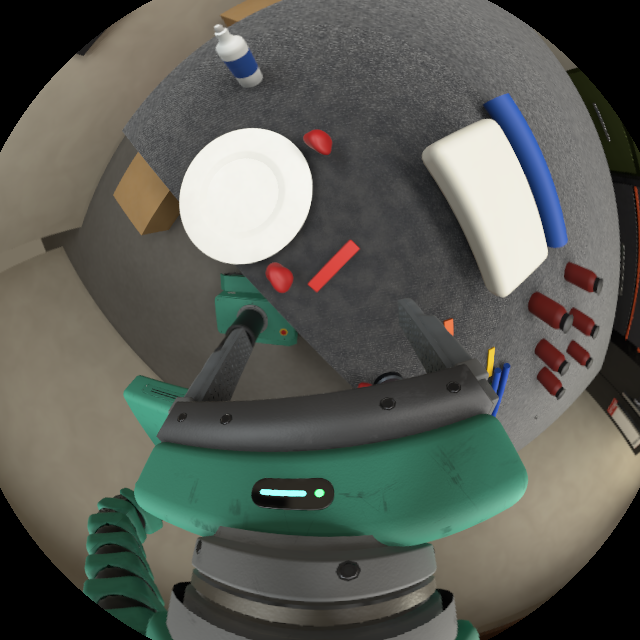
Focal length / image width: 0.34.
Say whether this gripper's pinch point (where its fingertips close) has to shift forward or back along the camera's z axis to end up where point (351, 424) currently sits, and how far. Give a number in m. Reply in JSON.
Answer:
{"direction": "back", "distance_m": 0.100}

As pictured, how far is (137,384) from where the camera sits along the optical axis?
436mm

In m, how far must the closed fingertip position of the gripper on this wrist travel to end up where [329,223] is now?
0.386

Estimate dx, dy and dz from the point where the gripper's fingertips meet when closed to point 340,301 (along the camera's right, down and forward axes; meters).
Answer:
(0.052, -0.051, 0.397)

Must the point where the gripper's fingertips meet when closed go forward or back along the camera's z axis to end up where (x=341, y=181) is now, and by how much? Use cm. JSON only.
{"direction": "forward", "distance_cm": 26.8}

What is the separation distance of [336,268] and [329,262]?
0.072 ft

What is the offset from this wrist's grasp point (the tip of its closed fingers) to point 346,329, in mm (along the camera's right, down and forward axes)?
(71, 21, 432)

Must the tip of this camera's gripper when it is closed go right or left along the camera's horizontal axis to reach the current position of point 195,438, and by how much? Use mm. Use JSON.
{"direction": "left", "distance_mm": 40}

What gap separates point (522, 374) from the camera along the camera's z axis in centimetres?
68.2

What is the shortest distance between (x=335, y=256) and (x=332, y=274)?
0.145 feet

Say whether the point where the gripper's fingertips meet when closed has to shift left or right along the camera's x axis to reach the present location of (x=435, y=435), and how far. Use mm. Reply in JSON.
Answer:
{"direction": "right", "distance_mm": 27}

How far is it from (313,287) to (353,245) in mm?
139

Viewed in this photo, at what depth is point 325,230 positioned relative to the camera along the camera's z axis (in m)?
0.473

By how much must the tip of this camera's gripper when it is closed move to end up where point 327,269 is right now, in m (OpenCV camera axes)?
(0.017, -0.123, 0.351)

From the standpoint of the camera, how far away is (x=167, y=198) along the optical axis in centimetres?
89.7

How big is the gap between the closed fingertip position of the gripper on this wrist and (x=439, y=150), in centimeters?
40.6

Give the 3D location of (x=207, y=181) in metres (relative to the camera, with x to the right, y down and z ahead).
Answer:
(-0.272, -0.335, 0.404)

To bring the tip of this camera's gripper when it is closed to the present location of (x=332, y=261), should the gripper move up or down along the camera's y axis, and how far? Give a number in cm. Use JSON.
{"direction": "up", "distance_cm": 14.1}

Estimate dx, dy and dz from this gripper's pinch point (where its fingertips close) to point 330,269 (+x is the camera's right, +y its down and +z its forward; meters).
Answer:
(0.024, -0.123, 0.351)

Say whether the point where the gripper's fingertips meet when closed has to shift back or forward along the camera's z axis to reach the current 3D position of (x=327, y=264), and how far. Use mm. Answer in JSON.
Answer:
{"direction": "forward", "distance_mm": 346}
